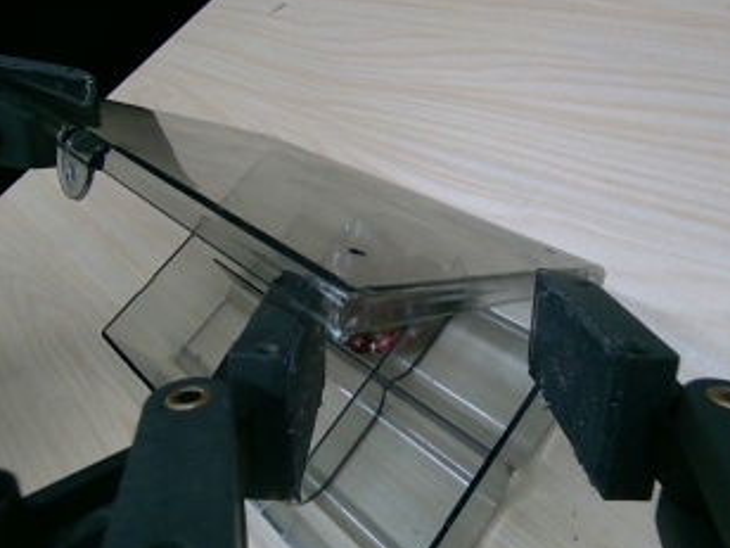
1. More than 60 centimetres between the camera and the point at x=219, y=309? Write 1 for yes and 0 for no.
0
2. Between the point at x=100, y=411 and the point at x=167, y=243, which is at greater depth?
the point at x=167, y=243
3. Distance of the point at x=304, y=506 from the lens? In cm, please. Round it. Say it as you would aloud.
twenty-one centimetres
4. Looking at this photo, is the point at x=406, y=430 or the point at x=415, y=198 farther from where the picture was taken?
the point at x=415, y=198
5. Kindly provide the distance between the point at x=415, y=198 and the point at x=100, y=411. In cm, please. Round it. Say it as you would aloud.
twenty centimetres
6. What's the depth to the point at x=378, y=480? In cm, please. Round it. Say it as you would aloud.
twenty centimetres
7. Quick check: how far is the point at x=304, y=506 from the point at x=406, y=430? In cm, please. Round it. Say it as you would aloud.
five centimetres
